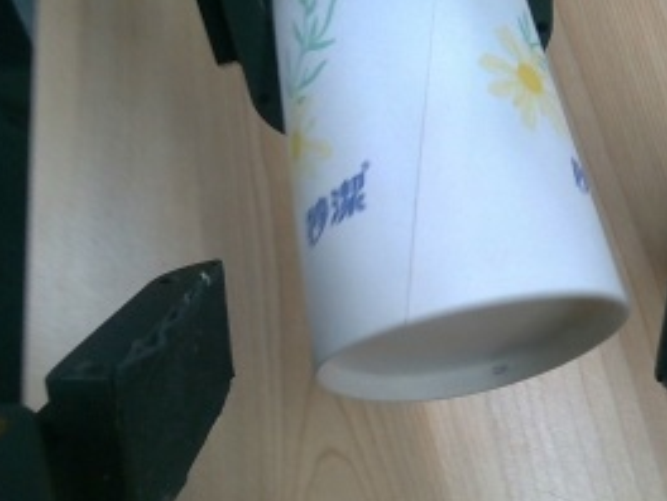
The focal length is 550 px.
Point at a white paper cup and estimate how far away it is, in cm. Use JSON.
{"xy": [466, 289], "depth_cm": 7.4}
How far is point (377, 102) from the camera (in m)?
0.086
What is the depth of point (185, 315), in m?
0.078
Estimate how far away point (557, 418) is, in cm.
19.4
